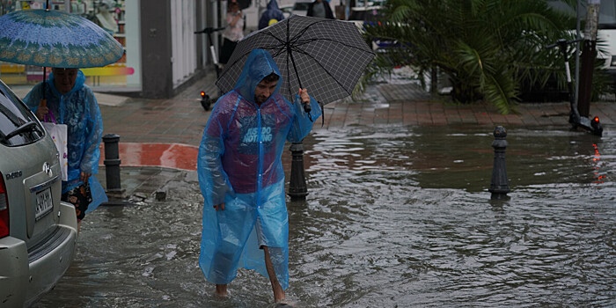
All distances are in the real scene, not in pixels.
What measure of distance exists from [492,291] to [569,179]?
442 centimetres

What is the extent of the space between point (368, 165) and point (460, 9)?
19.3ft

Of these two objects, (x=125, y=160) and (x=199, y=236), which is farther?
(x=125, y=160)

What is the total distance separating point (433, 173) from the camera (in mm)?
10727

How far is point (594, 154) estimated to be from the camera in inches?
470

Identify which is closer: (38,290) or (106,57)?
(38,290)

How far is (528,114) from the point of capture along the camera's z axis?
52.0 feet

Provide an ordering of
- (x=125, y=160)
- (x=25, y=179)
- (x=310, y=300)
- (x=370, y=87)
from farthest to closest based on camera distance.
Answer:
1. (x=370, y=87)
2. (x=125, y=160)
3. (x=310, y=300)
4. (x=25, y=179)

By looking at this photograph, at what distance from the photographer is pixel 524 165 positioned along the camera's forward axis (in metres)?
11.2

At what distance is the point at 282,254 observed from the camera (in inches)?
233

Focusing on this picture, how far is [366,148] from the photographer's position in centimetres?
1255

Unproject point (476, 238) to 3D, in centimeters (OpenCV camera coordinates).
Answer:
(139, 70, 774)

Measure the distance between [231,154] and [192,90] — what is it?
556 inches

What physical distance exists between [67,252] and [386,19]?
12303 millimetres

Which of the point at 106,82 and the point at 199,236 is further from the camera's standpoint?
the point at 106,82

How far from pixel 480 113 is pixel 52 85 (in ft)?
33.8

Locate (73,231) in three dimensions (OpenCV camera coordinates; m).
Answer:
(-1.41, 0.47, 5.63)

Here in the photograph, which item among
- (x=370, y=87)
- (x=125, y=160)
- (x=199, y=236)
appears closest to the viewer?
(x=199, y=236)

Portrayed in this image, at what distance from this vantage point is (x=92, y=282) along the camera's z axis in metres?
6.57

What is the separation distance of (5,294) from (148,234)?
3451 millimetres

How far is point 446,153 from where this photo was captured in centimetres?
1205

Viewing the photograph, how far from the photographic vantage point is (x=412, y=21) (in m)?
17.0

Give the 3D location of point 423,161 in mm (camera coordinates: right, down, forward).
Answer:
(1426, 92, 11539)
